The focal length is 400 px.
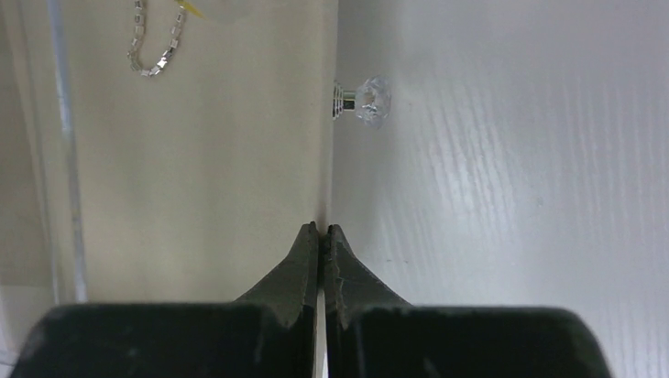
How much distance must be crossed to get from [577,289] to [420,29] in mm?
144

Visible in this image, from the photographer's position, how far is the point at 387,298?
0.271 feet

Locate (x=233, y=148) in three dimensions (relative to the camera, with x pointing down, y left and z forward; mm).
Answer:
(-17, 42, 163)

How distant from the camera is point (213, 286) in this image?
0.604 feet

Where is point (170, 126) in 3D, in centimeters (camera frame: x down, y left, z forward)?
(-2.6, 6.8, 16.3)

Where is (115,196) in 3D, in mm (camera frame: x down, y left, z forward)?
(3, 99, 176)

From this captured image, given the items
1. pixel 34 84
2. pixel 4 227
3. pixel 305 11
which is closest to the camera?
pixel 305 11

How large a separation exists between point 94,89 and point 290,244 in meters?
0.107

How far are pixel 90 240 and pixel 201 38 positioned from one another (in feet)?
0.359

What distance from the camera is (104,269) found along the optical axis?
0.616 ft

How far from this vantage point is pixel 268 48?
154 mm

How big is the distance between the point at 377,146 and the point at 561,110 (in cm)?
8.0

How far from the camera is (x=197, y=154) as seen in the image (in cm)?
16.4

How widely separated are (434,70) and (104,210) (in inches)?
6.38

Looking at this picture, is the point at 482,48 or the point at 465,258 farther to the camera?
the point at 465,258

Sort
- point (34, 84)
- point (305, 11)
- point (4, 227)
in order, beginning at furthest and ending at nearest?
point (4, 227)
point (34, 84)
point (305, 11)

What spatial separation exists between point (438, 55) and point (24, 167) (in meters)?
0.202

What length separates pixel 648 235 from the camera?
18.1cm

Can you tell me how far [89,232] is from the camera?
7.22 inches

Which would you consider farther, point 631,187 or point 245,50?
point 631,187

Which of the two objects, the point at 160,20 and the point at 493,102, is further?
the point at 493,102

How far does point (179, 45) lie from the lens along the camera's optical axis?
15.5 cm

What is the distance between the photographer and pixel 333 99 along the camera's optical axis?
178 millimetres
